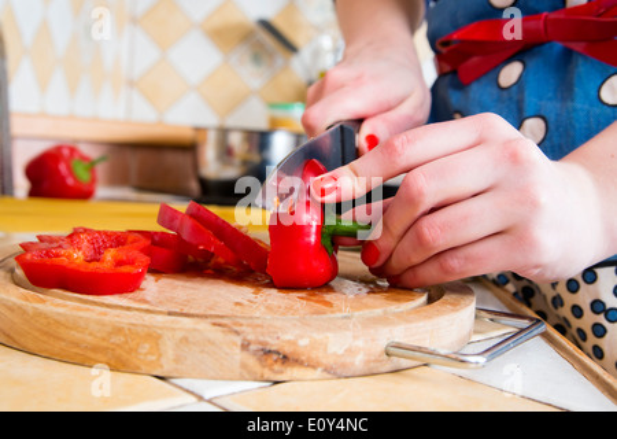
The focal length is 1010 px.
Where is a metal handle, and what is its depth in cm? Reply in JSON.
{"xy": [473, 358], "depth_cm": 48.4}
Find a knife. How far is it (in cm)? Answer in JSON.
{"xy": [314, 148], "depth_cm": 64.2}
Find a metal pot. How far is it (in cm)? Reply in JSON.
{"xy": [239, 161], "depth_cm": 141.7}
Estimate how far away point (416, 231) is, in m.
0.58
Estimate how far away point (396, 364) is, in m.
0.51
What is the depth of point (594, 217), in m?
0.57
